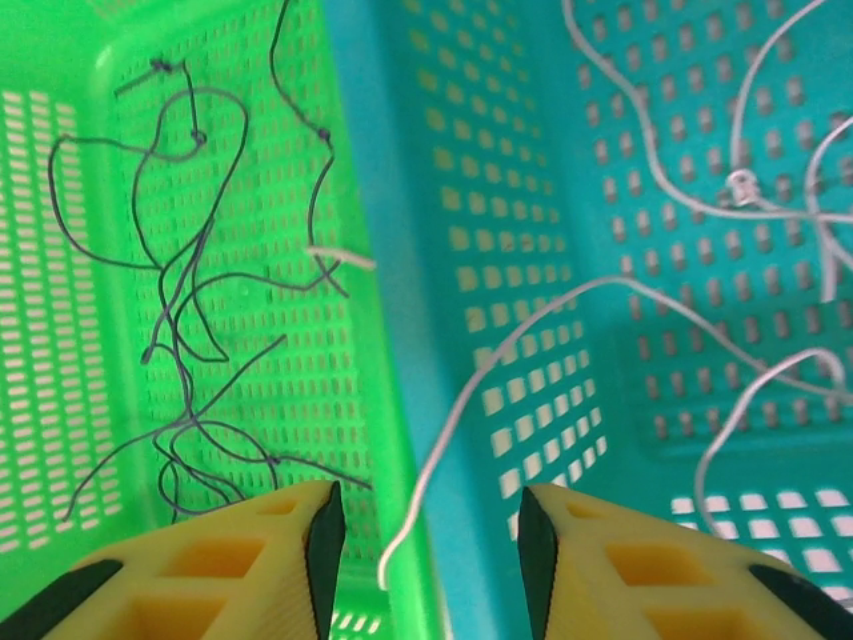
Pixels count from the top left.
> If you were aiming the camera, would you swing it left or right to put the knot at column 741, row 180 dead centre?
right
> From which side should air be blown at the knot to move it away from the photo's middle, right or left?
left
